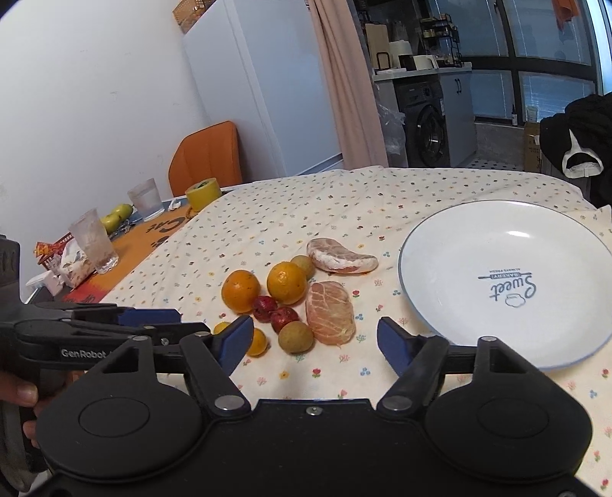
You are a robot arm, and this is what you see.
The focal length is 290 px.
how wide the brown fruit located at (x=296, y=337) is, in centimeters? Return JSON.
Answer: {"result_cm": 2.6}
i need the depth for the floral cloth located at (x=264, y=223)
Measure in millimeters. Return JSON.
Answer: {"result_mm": 441}
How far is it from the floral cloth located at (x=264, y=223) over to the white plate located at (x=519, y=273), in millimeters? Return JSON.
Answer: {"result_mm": 357}
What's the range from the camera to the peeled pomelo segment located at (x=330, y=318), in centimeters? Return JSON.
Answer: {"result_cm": 22.4}
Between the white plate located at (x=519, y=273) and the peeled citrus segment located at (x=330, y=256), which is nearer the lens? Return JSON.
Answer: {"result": "white plate"}
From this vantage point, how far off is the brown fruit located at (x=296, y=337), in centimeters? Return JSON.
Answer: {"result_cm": 21.1}
